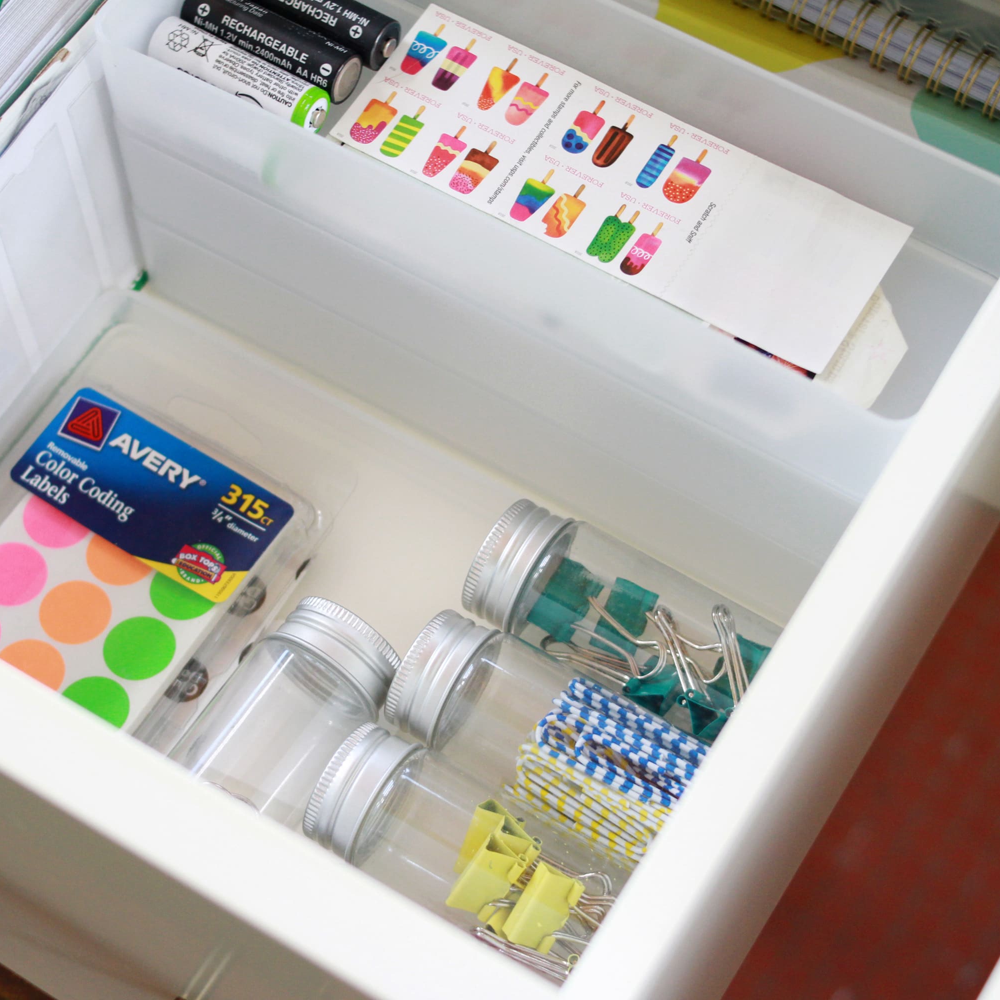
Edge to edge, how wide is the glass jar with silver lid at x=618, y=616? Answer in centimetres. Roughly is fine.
3cm.
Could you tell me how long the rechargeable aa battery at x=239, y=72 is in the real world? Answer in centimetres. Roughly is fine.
5cm.
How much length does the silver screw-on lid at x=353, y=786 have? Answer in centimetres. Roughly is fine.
3cm.
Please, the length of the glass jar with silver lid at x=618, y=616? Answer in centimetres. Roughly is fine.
8cm.
